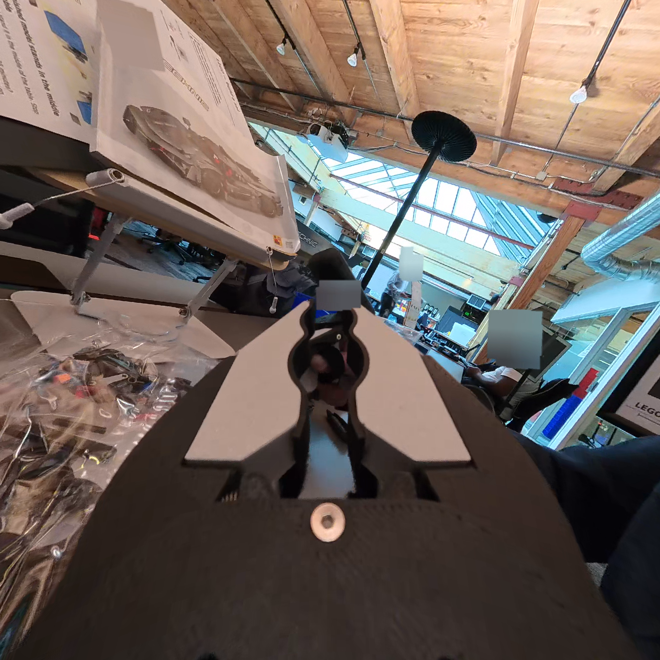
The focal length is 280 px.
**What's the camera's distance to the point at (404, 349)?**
Around 10 centimetres.

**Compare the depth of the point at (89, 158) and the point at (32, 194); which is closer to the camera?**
The point at (89, 158), I think.

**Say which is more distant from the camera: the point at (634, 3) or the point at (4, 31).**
The point at (634, 3) is the farther one.

